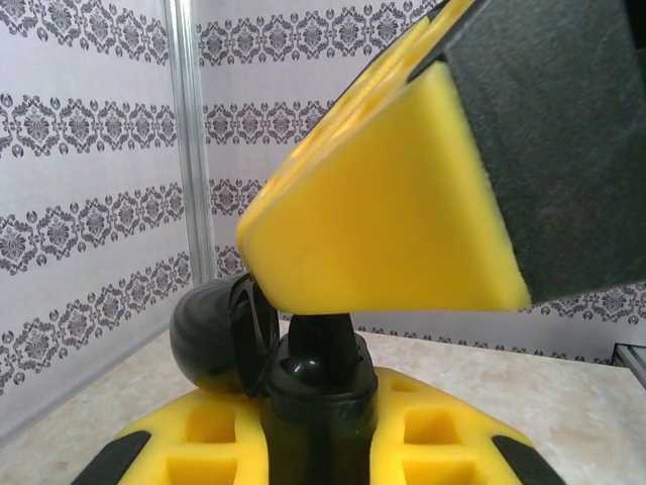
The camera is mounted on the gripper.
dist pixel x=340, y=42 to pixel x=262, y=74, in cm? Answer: 14.1 cm
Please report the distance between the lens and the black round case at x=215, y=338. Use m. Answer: 0.064 m
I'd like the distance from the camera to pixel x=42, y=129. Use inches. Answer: 19.1 in
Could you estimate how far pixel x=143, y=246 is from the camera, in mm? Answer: 664 mm
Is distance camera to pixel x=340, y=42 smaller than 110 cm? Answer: Yes
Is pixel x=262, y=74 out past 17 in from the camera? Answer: Yes
